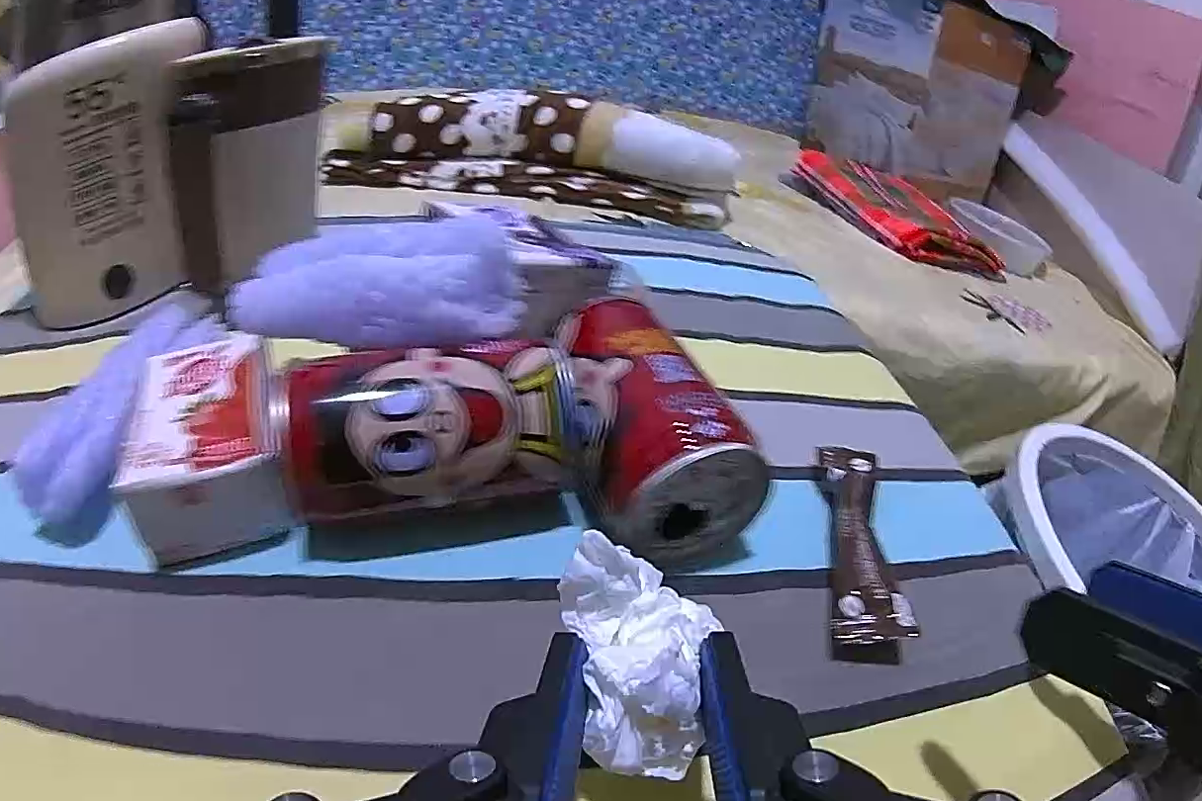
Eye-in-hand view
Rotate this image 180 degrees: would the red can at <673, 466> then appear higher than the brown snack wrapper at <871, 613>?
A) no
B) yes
A) no
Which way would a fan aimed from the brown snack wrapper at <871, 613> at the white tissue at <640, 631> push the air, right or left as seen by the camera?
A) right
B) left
B) left
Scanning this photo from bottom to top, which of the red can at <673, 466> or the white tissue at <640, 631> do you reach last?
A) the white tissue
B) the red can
B) the red can
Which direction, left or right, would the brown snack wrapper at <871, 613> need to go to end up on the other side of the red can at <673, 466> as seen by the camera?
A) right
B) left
B) left
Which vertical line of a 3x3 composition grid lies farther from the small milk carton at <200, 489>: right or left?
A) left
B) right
B) right
